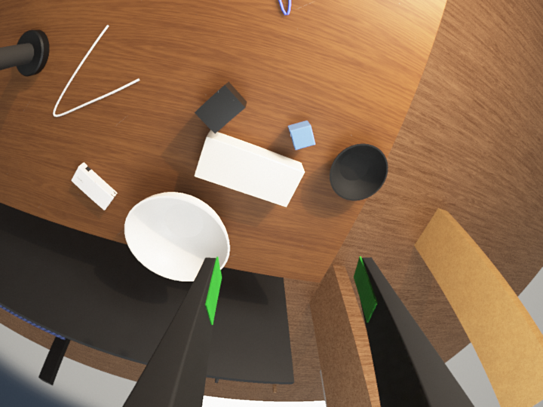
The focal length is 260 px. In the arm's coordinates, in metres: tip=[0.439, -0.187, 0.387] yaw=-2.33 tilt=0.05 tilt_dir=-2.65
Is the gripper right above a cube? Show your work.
Cube: pixel (302, 135)
Spot straight below the gripper: (268, 123)
Gap right in the image ≈ 0.049 m
Gap up in the image ≈ -0.010 m
Image right, in the arm's axes = (cos(yaw), sin(yaw)) = (cos(-2.33), sin(-2.33)) = (-0.688, -0.725)
Image up, in the arm's axes = (-sin(yaw), cos(yaw)) = (0.725, -0.688)
Move = gap right × image right + gap up × image up = 0.049 × (-0.688, -0.725) + (-0.010) × (0.725, -0.688) = (-0.041, -0.029) m
Target = tip + move = (0.439, -0.187) + (-0.041, -0.029) = (0.398, -0.216) m
Length of the move = √((-0.041)² + (-0.029)²) = 0.050 m
Lined up (within 0.02 m)? 0.050 ≥ 0.02, so no
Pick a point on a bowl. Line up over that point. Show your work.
Bowl: pixel (358, 172)
Spot straight below the gripper: (268, 123)
Gap right in the image ≈ 0.161 m
Gap up in the image ≈ -0.086 m
Image right, in the arm's axes = (cos(yaw), sin(yaw)) = (cos(-2.33), sin(-2.33)) = (-0.688, -0.725)
Image up, in the arm's axes = (-sin(yaw), cos(yaw)) = (0.725, -0.688)
Move = gap right × image right + gap up × image up = 0.161 × (-0.688, -0.725) + (-0.086) × (0.725, -0.688) = (-0.173, -0.058) m
Target = tip + move = (0.439, -0.187) + (-0.173, -0.058) = (0.266, -0.245) m
Length of the move = √((-0.173)² + (-0.058)²) = 0.182 m
Already lined up (within 0.02 m)? 0.182 ≥ 0.02, so no
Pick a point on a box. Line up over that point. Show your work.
Box: pixel (249, 169)
Spot straight below the gripper: (268, 123)
Gap right in the image ≈ -0.032 m
Gap up in the image ≈ -0.064 m
Image right, in the arm's axes = (cos(yaw), sin(yaw)) = (cos(-2.33), sin(-2.33)) = (-0.688, -0.725)
Image up, in the arm's axes = (-sin(yaw), cos(yaw)) = (0.725, -0.688)
Move = gap right × image right + gap up × image up = -0.032 × (-0.688, -0.725) + (-0.064) × (0.725, -0.688) = (-0.024, 0.067) m
Target = tip + move = (0.439, -0.187) + (-0.024, 0.067) = (0.415, -0.120) m
Length of the move = √((-0.024)² + 0.067²) = 0.071 m
Already lined up (within 0.02 m)? 0.071 ≥ 0.02, so no
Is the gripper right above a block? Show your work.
Block: pixel (221, 108)
Spot straight below the gripper: (268, 123)
Gap right in the image ≈ -0.068 m
Gap up in the image ≈ 0.036 m
Image right, in the arm's axes = (cos(yaw), sin(yaw)) = (cos(-2.33), sin(-2.33)) = (-0.688, -0.725)
Image up, in the arm's axes = (-sin(yaw), cos(yaw)) = (0.725, -0.688)
Move = gap right × image right + gap up × image up = -0.068 × (-0.688, -0.725) + 0.036 × (0.725, -0.688) = (0.073, 0.025) m
Target = tip + move = (0.439, -0.187) + (0.073, 0.025) = (0.512, -0.162) m
Length of the move = √(0.073² + 0.025²) = 0.077 m
Lined up (within 0.02 m)? 0.077 ≥ 0.02, so no
